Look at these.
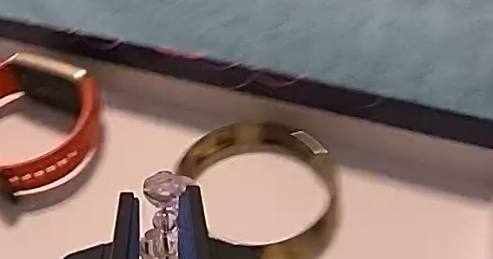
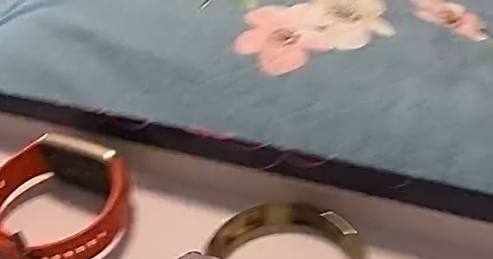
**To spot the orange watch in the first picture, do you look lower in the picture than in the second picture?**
no

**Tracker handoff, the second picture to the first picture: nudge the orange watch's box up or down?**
up

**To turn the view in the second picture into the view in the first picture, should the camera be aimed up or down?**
down

